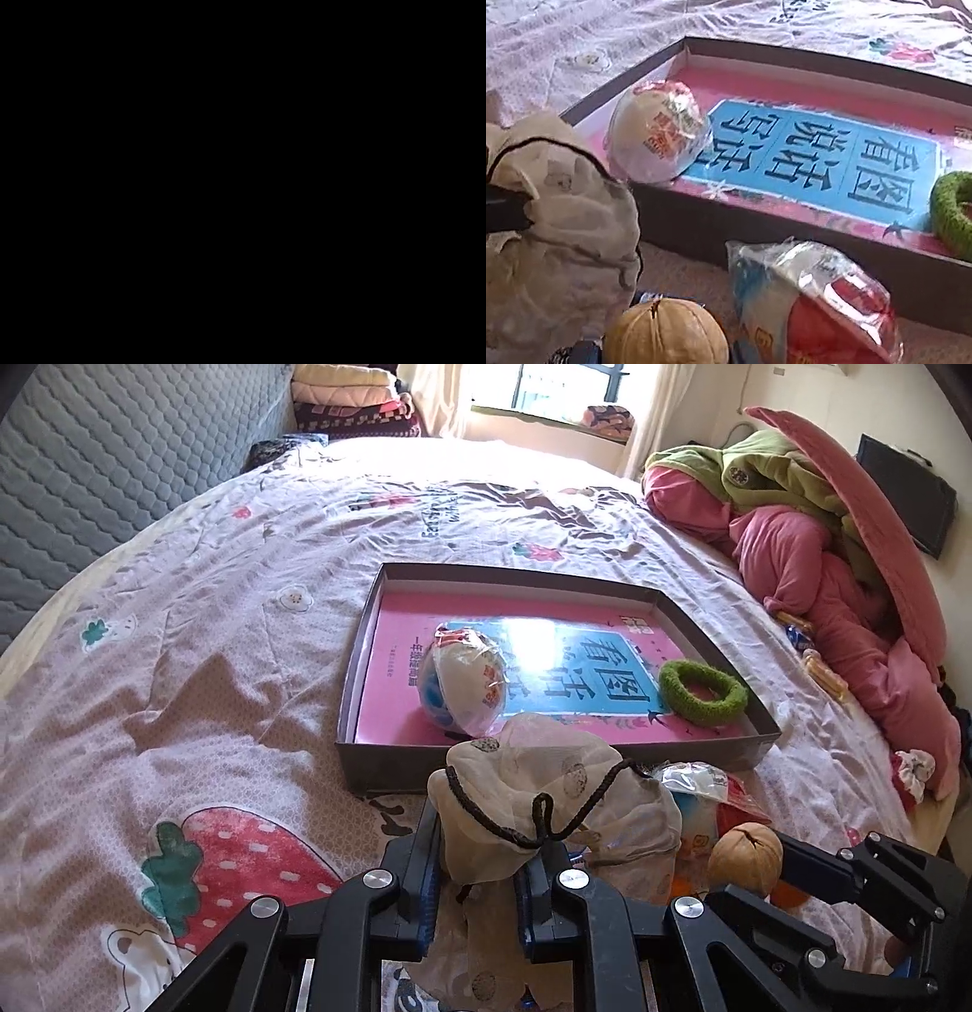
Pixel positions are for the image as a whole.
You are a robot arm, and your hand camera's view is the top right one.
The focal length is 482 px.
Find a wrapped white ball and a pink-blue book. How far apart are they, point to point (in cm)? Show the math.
Wrapped white ball: pixel (659, 141), depth ≈ 25.1 cm
Pink-blue book: pixel (813, 162), depth ≈ 28.4 cm
Offset across the image ≈ 9.4 cm
Depth offset = 28.4 - 25.1 = 3.3 cm
Distance = √(offset across the image² + depth offset²) = √(9.4² + 3.3²) = 10.0 cm
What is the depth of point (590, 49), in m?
0.443
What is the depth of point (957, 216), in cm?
20.5
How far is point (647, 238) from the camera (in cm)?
24.3
